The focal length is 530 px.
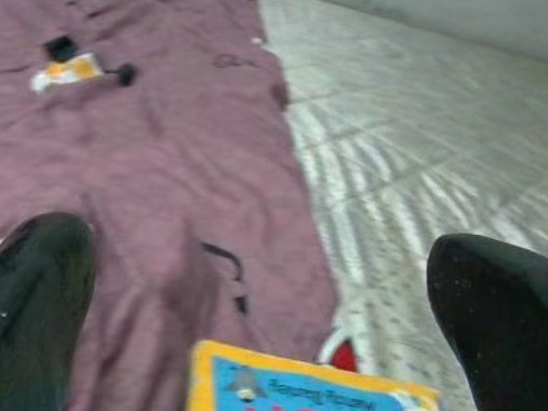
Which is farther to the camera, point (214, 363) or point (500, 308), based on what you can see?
point (214, 363)

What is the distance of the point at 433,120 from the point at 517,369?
81.0cm

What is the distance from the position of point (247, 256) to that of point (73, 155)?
6.85 inches

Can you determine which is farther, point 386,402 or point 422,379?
point 422,379

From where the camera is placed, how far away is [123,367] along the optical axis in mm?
236

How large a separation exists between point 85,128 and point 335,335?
0.297 metres

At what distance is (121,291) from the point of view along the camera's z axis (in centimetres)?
25.6

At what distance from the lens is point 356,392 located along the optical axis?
330 millimetres

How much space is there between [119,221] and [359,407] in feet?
0.596

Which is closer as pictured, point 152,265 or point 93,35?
point 152,265

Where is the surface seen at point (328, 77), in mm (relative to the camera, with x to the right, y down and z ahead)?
(85, -205, 864)

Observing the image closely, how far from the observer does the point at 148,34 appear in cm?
74.0

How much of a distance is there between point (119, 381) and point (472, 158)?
65.2cm

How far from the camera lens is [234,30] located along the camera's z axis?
850 millimetres

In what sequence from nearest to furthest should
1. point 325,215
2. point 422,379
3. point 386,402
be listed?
point 386,402 → point 422,379 → point 325,215

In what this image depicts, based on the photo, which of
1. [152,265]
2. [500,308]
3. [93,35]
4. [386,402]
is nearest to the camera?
[500,308]

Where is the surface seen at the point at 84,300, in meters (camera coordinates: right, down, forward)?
(-0.035, 0.018, 0.095)

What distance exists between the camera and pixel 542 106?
1.097 meters

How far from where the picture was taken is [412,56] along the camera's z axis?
113.4cm

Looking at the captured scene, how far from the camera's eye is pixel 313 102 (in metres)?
0.762

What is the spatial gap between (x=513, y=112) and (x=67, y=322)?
1049mm

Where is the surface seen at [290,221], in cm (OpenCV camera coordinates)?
(1.3, 1.3, 44.0)

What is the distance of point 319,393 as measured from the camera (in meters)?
0.317
